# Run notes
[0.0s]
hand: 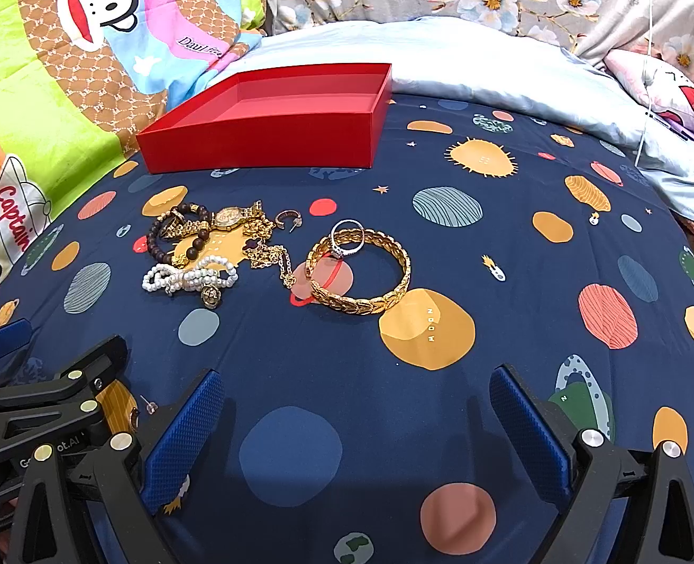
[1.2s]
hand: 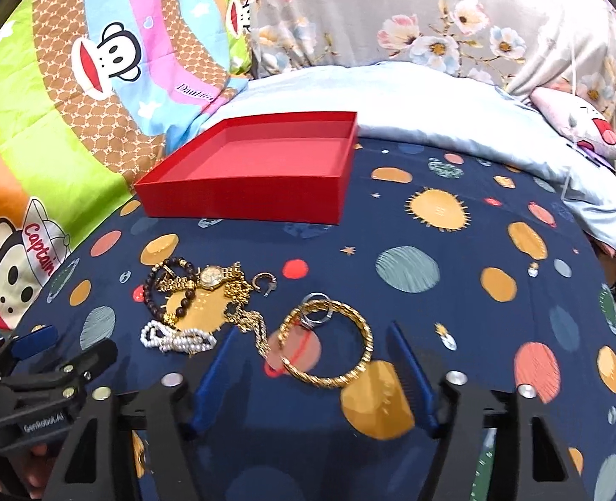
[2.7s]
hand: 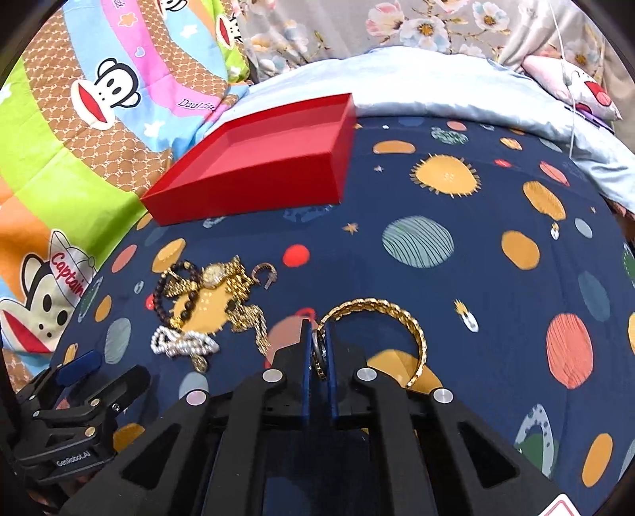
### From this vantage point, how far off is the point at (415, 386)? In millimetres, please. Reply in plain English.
103 mm from the camera.

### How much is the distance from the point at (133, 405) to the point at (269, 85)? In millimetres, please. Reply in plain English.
Somewhere around 953 mm.

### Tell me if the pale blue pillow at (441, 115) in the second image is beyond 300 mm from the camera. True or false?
true

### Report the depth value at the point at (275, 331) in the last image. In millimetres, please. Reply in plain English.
Around 142 mm.

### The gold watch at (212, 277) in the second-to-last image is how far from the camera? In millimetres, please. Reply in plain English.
Close to 197 mm.

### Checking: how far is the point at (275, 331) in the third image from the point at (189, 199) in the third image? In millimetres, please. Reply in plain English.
Close to 174 mm.

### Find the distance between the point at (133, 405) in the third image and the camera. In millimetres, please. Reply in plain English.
121 mm.

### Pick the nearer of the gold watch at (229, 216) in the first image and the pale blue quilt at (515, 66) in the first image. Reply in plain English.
That's the gold watch.

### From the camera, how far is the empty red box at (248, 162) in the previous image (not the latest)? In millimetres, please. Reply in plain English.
363 mm.

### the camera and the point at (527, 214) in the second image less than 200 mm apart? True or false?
false

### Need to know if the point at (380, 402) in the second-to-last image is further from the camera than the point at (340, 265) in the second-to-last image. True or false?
false

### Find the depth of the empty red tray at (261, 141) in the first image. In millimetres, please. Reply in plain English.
Close to 251 mm.

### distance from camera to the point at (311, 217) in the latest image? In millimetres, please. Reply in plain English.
Depth: 200 mm.

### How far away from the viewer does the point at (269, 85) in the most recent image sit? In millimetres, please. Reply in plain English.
The point at (269, 85) in the most recent image sits about 697 mm away.

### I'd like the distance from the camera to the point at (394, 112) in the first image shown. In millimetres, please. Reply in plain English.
About 357 mm.

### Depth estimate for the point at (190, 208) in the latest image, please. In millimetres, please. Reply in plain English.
The point at (190, 208) in the latest image sits about 234 mm away.

